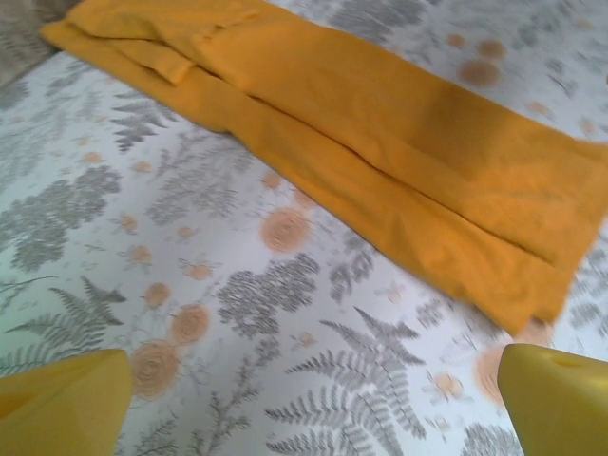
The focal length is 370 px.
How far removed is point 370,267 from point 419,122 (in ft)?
0.486

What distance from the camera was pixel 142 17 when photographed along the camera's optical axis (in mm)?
435

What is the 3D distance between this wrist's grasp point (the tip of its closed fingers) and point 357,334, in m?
0.184

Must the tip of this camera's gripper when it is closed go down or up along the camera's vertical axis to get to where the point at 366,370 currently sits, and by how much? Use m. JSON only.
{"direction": "down", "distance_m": 0.065}

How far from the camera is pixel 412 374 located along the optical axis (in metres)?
0.254

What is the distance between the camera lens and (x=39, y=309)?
0.987 ft

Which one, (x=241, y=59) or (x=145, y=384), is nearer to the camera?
(x=145, y=384)

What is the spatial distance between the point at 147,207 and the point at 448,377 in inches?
11.21

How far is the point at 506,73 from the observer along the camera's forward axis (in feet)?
1.226

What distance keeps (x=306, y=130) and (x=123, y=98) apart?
220 mm

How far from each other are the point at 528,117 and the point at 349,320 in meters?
0.258

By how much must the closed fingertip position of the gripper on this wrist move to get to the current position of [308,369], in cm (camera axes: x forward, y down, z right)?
(16.8, 6.5, -0.1)

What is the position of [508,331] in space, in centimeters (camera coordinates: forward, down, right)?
(24.4, 6.8, 13.4)

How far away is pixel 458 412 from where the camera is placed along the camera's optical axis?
241 mm

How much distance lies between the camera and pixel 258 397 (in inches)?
10.06

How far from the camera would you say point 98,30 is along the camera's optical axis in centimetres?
44.3

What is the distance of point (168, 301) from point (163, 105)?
22.1 centimetres

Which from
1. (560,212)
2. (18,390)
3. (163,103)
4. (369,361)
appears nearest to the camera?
(18,390)

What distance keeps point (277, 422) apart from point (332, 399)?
39 millimetres

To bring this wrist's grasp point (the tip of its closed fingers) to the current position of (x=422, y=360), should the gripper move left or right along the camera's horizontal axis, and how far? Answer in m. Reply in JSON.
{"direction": "right", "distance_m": 0.078}

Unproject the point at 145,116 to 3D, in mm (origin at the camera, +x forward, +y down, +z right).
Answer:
(392, -120, -172)

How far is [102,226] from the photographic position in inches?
13.08

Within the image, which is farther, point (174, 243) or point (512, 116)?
point (512, 116)

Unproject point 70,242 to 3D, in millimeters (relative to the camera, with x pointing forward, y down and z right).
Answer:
(328, 13, -211)

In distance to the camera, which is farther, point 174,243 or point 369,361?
point 174,243

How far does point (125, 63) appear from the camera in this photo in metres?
0.427

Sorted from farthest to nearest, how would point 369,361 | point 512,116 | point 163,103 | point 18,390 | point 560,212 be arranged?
1. point 163,103
2. point 512,116
3. point 560,212
4. point 369,361
5. point 18,390
